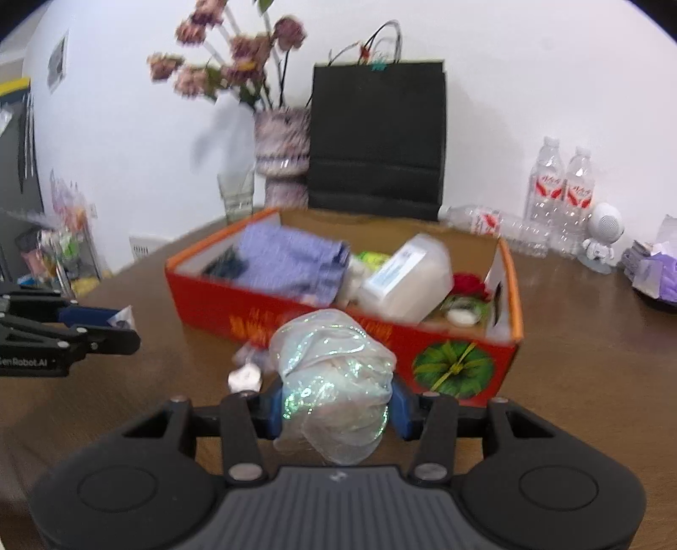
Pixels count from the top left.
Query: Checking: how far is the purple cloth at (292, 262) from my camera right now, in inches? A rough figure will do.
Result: 13 inches
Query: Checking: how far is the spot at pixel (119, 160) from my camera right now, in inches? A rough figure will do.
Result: 38 inches
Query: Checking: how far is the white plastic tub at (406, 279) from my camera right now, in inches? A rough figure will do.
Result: 10 inches
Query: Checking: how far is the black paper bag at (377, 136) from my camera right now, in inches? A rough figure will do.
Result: 20 inches
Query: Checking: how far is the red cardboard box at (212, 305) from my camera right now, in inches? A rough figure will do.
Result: 11 inches
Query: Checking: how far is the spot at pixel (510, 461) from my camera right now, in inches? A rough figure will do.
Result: 2 inches
